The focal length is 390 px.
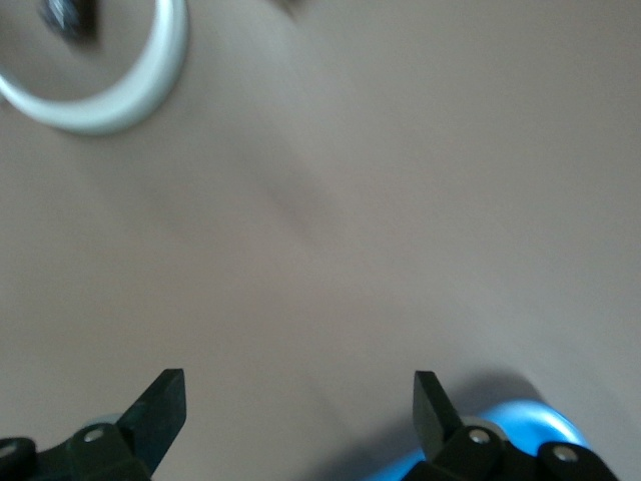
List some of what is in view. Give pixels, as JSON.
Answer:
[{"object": "white ring", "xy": [111, 100]}]

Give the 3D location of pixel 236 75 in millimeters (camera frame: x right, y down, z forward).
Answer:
(-66, -129, 294)

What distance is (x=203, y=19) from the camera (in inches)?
11.48

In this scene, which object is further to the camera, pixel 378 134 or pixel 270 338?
pixel 270 338

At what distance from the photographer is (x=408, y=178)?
0.29 meters

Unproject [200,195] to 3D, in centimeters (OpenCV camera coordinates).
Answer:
(-9.7, -3.9, 30.8)

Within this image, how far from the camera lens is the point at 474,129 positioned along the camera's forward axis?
0.28m

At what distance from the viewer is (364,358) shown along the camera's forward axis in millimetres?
312

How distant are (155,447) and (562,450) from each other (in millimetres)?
119

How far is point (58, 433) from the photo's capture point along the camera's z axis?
345mm

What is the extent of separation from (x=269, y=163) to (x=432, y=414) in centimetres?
22.5

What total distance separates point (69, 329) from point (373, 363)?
26.1cm

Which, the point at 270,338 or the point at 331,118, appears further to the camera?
the point at 270,338

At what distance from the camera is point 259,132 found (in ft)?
0.98

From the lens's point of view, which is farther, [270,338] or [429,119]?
[270,338]

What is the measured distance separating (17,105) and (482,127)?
1.205 ft

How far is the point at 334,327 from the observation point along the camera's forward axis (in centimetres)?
31.1

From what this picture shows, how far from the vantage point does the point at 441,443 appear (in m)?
0.12
